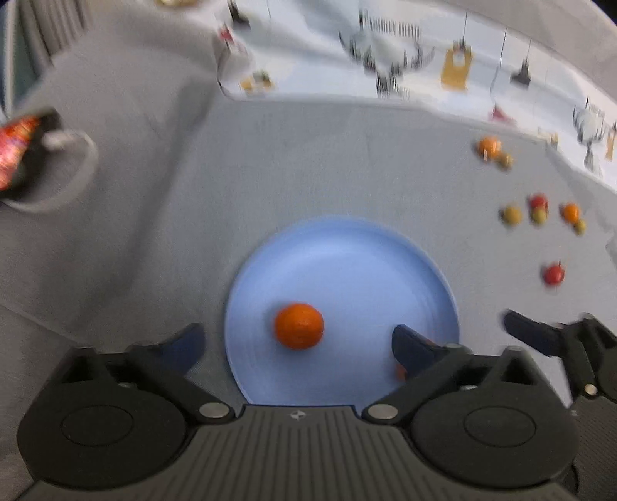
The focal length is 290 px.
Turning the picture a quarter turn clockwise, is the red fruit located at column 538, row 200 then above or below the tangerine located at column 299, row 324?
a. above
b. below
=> b. below
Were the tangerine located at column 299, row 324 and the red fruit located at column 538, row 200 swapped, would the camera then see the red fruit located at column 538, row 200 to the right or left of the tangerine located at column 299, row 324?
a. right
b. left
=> b. left
